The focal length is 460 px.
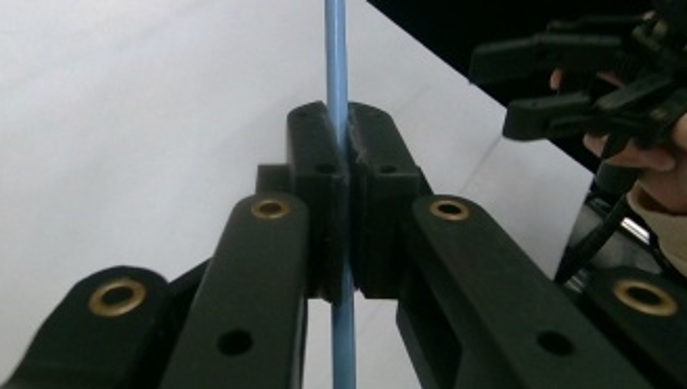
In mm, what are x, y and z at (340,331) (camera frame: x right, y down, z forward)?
(-1, 30, 100)

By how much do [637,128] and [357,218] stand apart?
0.22 m

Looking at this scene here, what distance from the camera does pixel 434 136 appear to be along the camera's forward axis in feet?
1.48

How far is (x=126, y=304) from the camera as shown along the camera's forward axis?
6.1 centimetres

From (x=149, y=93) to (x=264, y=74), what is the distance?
0.11 metres

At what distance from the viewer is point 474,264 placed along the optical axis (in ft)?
0.22

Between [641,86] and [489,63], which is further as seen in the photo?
[489,63]

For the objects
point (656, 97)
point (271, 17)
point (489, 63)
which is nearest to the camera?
point (656, 97)

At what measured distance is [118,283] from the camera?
64mm

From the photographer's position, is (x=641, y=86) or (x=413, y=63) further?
(x=413, y=63)

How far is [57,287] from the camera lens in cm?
24.4

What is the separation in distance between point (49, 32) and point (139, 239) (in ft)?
0.64

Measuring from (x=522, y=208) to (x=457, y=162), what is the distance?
0.07 m

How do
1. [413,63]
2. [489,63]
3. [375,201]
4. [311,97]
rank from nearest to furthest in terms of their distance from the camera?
[375,201] < [489,63] < [311,97] < [413,63]

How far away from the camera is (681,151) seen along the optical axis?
0.927ft

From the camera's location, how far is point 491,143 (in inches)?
18.92

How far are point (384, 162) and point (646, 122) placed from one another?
21.7 centimetres

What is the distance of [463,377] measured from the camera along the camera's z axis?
2.53 inches

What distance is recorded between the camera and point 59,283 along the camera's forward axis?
24.5 cm

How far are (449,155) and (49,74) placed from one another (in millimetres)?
346

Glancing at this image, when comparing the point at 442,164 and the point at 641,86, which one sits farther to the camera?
the point at 442,164

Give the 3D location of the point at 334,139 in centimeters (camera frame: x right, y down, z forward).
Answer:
(-0.2, -1.3, 10.3)

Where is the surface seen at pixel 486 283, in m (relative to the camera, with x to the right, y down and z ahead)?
(0.019, 0.012, 0.064)
